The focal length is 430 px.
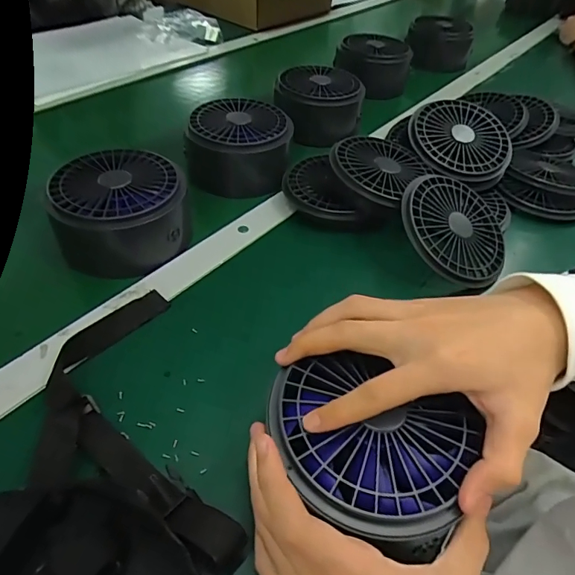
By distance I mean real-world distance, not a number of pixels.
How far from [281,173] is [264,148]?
5.5 centimetres

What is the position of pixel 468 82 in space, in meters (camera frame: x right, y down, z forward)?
(0.355, -0.403, 0.845)

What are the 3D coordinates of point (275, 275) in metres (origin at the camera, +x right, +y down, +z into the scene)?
(-0.013, -0.013, 0.466)

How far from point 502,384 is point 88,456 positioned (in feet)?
0.898

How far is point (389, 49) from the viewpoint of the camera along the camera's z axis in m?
0.706

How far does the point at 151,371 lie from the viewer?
353 mm

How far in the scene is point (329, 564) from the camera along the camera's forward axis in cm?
20.5

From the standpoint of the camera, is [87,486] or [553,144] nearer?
[87,486]

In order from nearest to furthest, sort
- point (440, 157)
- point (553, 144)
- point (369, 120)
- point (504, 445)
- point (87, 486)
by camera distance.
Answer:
point (504, 445) < point (87, 486) < point (440, 157) < point (553, 144) < point (369, 120)

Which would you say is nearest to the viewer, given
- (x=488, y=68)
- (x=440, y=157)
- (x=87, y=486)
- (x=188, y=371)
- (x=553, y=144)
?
(x=87, y=486)

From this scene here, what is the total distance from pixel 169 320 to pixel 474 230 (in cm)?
33.0

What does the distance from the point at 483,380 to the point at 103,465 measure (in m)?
0.254

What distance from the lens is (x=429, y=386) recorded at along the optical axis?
0.246m

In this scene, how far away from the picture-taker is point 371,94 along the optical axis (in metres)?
0.786

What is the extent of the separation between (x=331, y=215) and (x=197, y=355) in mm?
216

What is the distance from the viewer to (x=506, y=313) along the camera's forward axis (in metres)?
0.266

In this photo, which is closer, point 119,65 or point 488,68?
point 119,65

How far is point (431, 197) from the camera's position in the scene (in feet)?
1.499

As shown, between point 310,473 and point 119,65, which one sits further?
point 119,65

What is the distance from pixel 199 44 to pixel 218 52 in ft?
0.124

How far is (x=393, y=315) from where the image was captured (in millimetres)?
280

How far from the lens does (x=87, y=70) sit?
780mm

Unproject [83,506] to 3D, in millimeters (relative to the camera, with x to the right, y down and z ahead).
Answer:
(-131, 141, 277)
